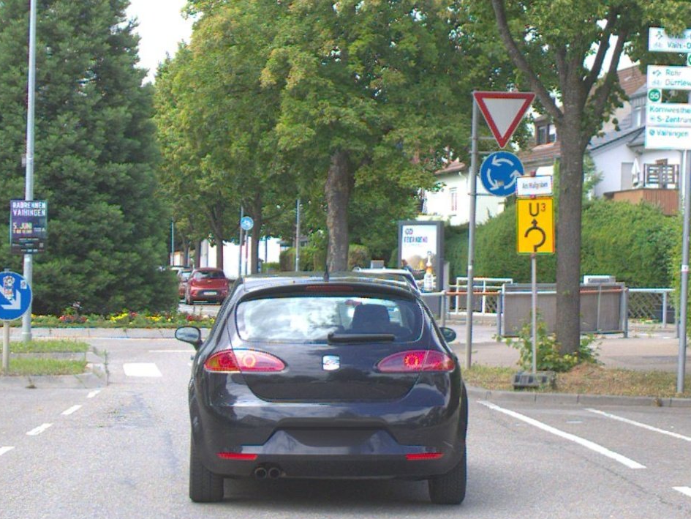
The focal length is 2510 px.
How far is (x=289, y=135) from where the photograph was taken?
75.0 meters

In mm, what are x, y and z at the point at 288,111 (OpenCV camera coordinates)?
(-1724, -4433, 75803)

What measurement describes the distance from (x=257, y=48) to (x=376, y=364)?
6214cm

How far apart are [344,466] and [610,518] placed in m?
1.86

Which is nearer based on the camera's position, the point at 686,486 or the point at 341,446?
the point at 341,446

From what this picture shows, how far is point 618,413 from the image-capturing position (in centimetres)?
2549

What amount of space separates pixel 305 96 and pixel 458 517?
60063mm

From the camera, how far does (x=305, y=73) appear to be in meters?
77.1

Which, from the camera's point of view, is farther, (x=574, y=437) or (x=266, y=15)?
(x=266, y=15)

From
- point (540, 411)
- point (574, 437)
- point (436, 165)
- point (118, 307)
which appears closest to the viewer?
point (574, 437)

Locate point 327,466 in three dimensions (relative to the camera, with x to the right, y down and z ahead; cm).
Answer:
(-11, 119, 1455)

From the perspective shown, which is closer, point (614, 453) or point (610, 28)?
point (614, 453)

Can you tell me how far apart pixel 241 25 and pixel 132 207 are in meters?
21.1

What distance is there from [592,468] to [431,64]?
191 ft

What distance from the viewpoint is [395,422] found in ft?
48.4

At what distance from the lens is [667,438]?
22.1 meters

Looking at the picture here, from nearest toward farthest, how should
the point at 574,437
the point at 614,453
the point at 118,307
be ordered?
the point at 614,453
the point at 574,437
the point at 118,307

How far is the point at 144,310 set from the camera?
52.9m

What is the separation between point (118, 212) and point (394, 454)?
38.9 m

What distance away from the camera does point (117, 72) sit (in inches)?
2150

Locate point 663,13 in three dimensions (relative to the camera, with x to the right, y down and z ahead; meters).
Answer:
(3.53, -2.71, 28.05)

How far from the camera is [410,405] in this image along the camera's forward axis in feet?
48.3

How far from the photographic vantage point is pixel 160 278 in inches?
2112
